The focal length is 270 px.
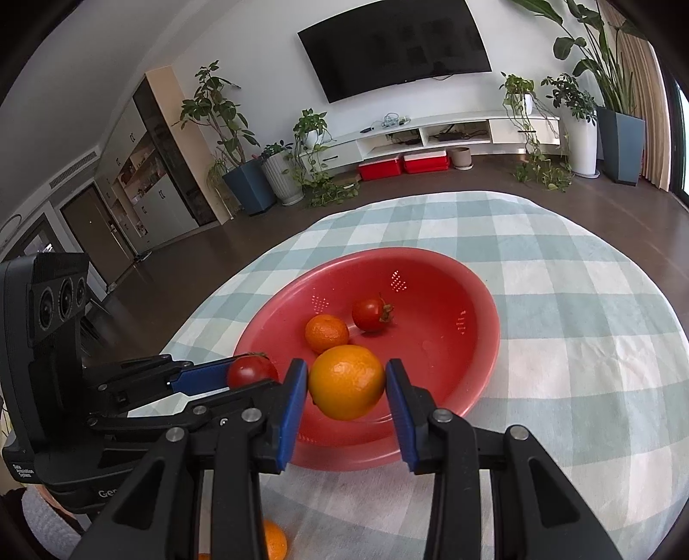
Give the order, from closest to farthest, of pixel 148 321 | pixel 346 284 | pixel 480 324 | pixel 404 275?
1. pixel 480 324
2. pixel 404 275
3. pixel 346 284
4. pixel 148 321

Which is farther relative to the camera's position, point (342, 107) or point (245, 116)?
point (245, 116)

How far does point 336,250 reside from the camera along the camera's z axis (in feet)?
1.265

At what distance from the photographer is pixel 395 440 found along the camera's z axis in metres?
0.110

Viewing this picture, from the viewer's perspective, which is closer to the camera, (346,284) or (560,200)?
(346,284)

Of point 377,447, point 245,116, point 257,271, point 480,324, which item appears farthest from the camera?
point 245,116

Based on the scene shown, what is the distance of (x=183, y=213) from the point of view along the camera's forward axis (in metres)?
2.944

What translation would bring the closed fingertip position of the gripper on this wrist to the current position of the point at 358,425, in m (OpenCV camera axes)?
(0.008, 0.055, 0.049)

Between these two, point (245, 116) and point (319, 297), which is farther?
point (245, 116)

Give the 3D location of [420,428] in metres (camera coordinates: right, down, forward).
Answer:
(0.024, 0.040, 0.074)

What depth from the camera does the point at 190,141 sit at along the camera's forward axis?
218.6 centimetres

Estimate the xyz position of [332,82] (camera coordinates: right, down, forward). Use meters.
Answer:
(-0.109, -1.738, 1.583)

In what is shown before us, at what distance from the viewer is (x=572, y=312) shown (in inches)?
6.83

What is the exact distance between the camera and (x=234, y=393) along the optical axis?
0.386ft

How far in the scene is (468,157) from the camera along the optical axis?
160.2 centimetres

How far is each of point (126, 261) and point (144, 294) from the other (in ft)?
8.703

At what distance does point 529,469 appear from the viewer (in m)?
0.048

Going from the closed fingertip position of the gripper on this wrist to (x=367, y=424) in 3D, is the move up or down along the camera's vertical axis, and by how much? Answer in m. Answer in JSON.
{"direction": "down", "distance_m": 0.054}

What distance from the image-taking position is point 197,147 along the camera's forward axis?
2.277 meters

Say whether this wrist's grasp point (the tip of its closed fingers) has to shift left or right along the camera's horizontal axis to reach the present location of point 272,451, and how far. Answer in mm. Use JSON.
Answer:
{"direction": "left", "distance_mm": 23}

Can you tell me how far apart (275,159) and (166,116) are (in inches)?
62.03

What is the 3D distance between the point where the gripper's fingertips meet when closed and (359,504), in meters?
0.099

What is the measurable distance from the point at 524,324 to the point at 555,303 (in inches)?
1.74

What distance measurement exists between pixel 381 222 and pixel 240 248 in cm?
186.3

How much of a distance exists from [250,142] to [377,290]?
244.0 cm

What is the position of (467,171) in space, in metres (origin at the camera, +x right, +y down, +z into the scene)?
(0.884, -0.932, 1.618)

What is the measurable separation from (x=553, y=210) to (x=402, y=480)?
4.902ft
